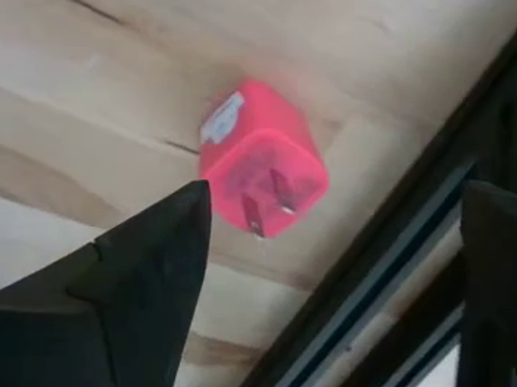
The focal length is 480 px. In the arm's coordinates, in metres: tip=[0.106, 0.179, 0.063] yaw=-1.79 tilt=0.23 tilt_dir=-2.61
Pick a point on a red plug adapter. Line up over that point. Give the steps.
Red plug adapter: at (262, 169)
Spot straight below the gripper: (295, 64)
Error right in the image ~ -0.016 m
Error up in the image ~ -0.017 m
Image right, in the arm's axes = (cos(yaw), sin(yaw)) = (cos(-1.79), sin(-1.79)) = (-0.217, -0.976)
Image up, in the arm's axes = (-sin(yaw), cos(yaw)) = (0.976, -0.217)
Move = error right * image right + error up * image up = -0.016 * (-0.217, -0.976) + (-0.017) * (0.976, -0.217) = (-0.013, 0.019) m
Goal = tip + move = (0.106, 0.179) + (-0.013, 0.019) = (0.093, 0.198) m
Distance to move = sqrt((-0.013)**2 + 0.019**2) = 0.023 m
Lined up to begin with (within 0.02 m)? 0.023 >= 0.02, so no
